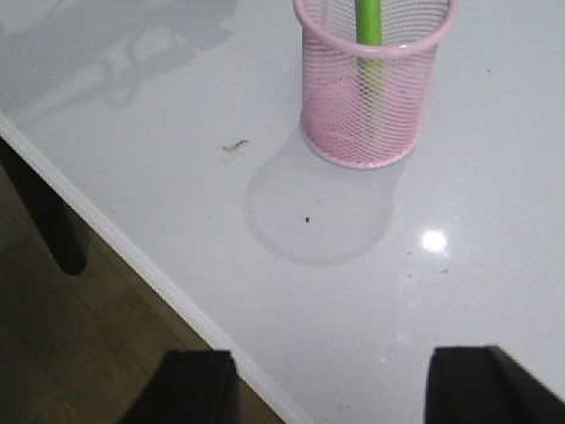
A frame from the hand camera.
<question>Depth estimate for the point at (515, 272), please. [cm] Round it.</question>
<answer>about 35 centimeters</answer>
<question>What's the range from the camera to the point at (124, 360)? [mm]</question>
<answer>about 1160 millimeters</answer>
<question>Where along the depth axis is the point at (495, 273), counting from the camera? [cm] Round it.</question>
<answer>about 35 centimeters</answer>
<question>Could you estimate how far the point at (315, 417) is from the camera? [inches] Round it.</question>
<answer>about 12 inches</answer>
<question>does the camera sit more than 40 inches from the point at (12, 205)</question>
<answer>yes</answer>
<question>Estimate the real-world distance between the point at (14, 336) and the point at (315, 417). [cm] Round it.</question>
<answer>about 105 centimeters</answer>
